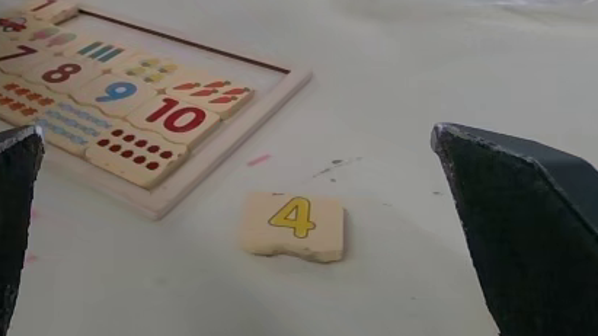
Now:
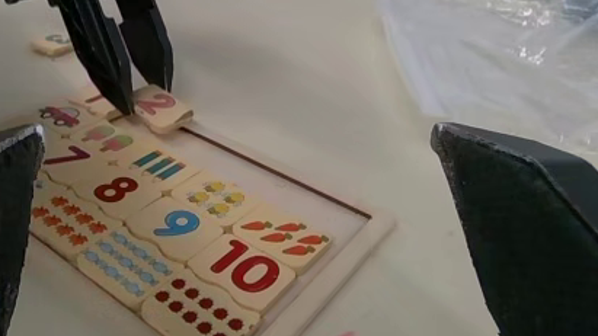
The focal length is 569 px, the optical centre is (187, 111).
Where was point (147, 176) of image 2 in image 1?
[89, 61]
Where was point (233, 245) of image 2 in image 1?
[166, 101]
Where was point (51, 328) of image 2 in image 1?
hidden
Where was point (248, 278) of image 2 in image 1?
[178, 123]
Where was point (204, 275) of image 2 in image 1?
[140, 125]
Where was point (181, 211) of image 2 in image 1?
[119, 82]
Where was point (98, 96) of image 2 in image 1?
[42, 5]
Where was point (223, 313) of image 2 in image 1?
[155, 148]
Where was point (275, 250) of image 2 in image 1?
[203, 102]
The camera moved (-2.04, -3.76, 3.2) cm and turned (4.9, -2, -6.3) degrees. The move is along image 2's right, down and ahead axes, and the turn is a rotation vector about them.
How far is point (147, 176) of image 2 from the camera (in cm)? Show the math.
Match in image 1: (89, 61)
Lens distortion: small
Without the rotation = (89, 61) rotated by (-4.9, 2, 6.3) degrees = (113, 101)
Disparity in y = 101 - 176 = -75 px
Pixels from centre = 101 - 111 = -10 px
Depth = (focal length × move down - pixels from centre × move ahead) / disparity = (569 × (-3.76) - (-10) × 3.2) / (-75) = (-2139.44 - (-32)) / (-75) = -2107.44 / (-75) = 28.1 cm
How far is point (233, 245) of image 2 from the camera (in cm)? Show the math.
Match in image 1: (166, 101)
Lens distortion: small
Without the rotation = (166, 101) rotated by (-4.9, 2, 6.3) degrees = (184, 148)
Disparity in y = 148 - 245 = -97 px
Pixels from centre = 148 - 111 = 37 px
Depth = (focal length × move down - pixels from centre × move ahead) / disparity = (569 × (-3.76) - 37 × 3.2) / (-97) = (-2139.44 - 118.4) / (-97) = -2257.84 / (-97) = 23.3 cm
